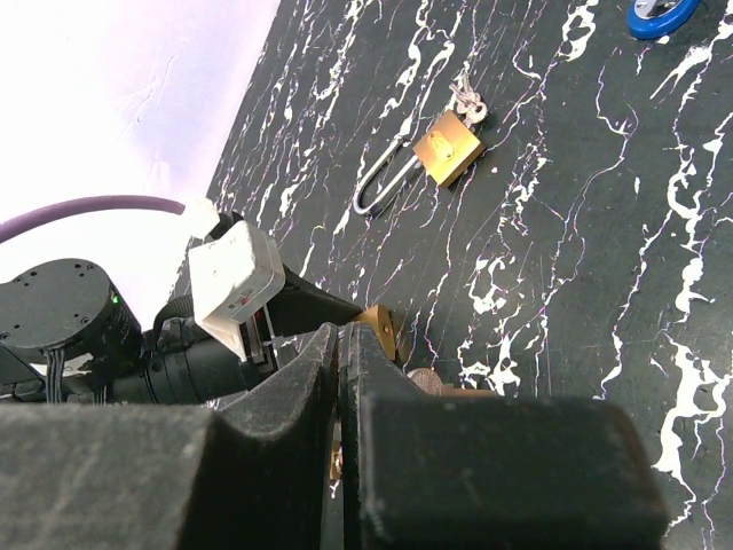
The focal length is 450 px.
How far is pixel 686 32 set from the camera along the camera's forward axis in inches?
10.44

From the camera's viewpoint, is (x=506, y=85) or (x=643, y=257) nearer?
(x=643, y=257)

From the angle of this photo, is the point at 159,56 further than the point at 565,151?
Yes

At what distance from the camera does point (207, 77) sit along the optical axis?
0.724m

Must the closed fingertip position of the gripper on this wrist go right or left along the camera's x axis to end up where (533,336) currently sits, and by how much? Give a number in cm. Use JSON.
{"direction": "right", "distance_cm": 11.2}

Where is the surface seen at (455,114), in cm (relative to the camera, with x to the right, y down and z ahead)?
(7.1, -13.4, 36.5)

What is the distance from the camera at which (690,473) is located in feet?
0.687

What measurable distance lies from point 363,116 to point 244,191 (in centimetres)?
23.8

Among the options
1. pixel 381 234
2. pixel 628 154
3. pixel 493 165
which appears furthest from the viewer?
pixel 381 234

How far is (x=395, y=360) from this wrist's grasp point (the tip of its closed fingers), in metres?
0.215

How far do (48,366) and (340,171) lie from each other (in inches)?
13.03

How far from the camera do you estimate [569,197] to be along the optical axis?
11.41 inches

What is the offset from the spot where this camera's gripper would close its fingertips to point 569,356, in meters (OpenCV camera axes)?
(0.127, 0.029, 0.114)

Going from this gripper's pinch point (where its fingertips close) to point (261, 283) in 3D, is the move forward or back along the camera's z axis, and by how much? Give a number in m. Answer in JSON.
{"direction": "forward", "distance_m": 0.088}

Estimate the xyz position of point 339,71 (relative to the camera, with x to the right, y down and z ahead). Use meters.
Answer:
(-0.034, -0.251, 0.543)

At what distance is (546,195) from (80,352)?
0.957ft

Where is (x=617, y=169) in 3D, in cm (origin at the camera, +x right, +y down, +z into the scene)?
(15.3, -6.7, 27.3)

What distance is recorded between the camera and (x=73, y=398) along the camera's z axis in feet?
0.837

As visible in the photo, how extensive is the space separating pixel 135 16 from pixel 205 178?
0.245 meters

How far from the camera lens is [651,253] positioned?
0.810 feet

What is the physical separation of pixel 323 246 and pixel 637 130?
292 mm

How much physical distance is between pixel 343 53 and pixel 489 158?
300 mm

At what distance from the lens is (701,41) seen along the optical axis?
0.258m

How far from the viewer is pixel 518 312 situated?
0.964 feet

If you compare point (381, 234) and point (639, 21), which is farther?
point (381, 234)

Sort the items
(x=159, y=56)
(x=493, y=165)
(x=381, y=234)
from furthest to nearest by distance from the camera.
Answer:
(x=159, y=56) > (x=381, y=234) > (x=493, y=165)

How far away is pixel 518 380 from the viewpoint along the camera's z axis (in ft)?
0.923
